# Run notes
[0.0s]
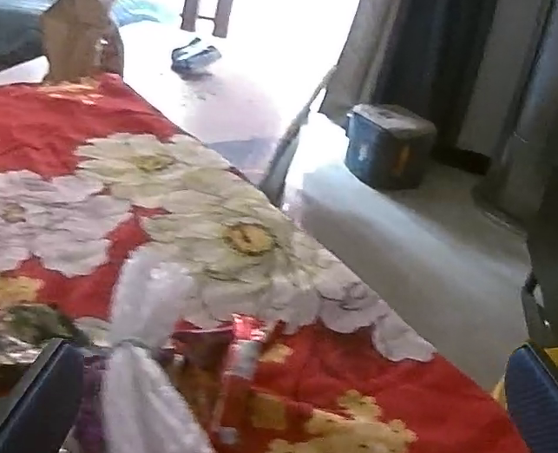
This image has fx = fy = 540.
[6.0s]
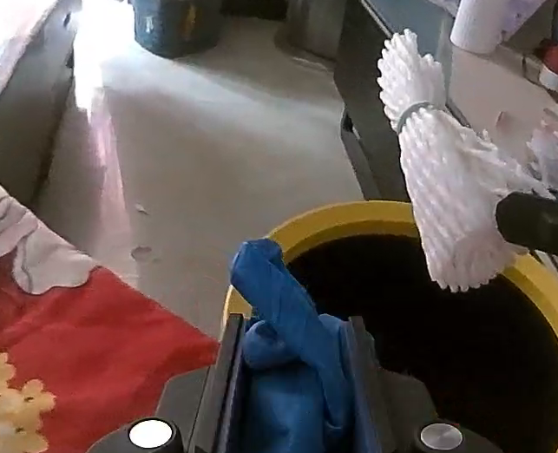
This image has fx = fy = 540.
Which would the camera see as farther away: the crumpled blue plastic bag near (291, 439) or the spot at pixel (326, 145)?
The spot at pixel (326, 145)

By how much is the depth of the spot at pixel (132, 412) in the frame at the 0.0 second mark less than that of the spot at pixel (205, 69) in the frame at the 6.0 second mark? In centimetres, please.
151.1 centimeters

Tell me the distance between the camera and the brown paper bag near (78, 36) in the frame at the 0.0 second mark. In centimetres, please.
Around 97.0 centimeters

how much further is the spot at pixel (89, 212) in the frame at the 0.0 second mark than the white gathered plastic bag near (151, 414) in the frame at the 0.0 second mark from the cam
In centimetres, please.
Around 20.2 centimeters

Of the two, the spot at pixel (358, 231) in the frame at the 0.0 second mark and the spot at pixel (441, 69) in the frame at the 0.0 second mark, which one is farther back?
The spot at pixel (441, 69) in the frame at the 0.0 second mark

